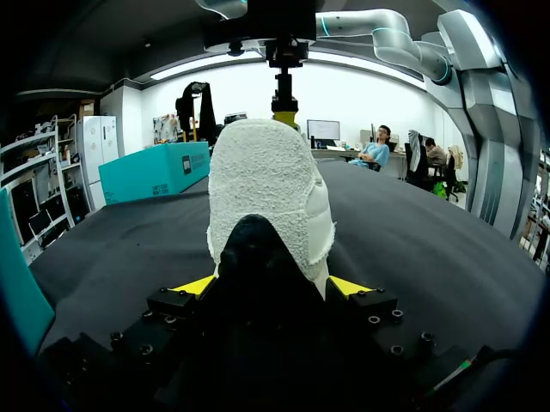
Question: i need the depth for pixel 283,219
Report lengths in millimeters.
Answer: 80 millimeters.

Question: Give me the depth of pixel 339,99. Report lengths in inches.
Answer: 109.4 inches.

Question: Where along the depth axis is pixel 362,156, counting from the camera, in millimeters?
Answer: 2169 millimeters.

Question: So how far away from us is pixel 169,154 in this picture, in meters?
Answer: 0.393 meters.

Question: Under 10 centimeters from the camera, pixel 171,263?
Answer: No.

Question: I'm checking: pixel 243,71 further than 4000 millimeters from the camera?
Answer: No.

